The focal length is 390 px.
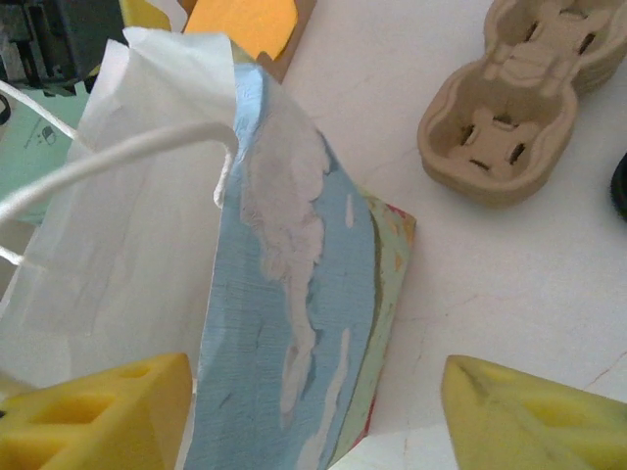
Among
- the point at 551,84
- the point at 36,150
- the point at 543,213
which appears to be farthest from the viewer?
the point at 36,150

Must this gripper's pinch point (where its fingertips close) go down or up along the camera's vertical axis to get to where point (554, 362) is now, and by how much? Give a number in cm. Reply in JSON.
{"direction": "down", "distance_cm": 7.0}

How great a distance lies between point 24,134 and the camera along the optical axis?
585mm

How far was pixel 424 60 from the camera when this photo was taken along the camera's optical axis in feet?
1.431

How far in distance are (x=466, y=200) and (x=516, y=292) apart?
0.318 ft

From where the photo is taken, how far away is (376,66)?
1.514ft

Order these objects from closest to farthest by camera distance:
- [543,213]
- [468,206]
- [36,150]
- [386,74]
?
[543,213] < [468,206] < [386,74] < [36,150]

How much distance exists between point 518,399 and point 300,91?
1.587 feet

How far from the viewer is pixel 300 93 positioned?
498 mm

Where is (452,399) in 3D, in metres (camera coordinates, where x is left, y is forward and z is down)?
(-0.032, 0.088, 0.038)

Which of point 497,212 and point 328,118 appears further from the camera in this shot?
point 328,118

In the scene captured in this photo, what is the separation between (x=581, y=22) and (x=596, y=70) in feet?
0.229

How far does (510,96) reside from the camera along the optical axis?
31.6 cm

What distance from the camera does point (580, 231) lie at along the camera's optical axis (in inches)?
12.86

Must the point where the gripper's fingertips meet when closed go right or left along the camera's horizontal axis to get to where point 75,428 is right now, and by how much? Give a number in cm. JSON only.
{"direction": "left", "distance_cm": 3.8}

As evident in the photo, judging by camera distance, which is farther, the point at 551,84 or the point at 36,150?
the point at 36,150

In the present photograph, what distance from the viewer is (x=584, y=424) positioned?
6.6 cm

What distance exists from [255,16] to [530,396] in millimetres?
585

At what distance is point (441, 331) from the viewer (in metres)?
0.350

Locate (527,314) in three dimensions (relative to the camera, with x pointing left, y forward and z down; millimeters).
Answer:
(-184, 326, 68)

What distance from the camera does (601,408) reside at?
6.6cm

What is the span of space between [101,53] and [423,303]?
0.321 metres

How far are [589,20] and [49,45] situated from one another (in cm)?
40.9

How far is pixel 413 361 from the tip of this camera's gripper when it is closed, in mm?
286

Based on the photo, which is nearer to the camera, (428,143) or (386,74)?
(428,143)

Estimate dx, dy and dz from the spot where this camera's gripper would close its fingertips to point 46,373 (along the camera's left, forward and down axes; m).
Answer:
(0.128, 0.088, 0.033)

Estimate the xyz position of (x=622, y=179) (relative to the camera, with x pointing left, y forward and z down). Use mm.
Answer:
(-237, 290, -42)
